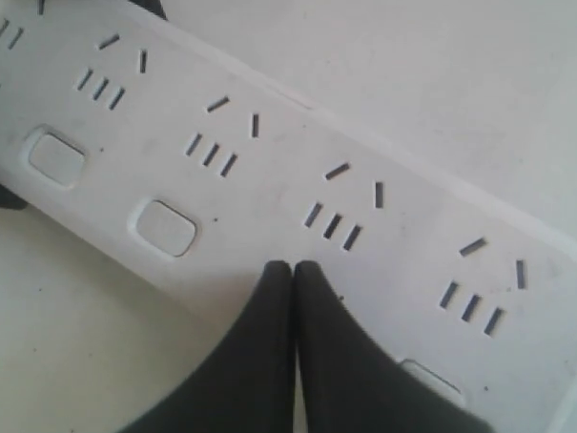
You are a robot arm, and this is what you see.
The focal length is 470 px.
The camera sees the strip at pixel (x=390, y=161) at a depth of 5 inches.
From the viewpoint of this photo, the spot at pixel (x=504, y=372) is 5 inches away.
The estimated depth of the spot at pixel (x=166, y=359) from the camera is 6 inches.
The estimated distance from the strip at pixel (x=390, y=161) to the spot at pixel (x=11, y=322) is 5 inches.
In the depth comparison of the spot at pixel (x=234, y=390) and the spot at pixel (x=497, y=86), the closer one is the spot at pixel (x=234, y=390).
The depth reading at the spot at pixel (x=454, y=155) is 6 inches.
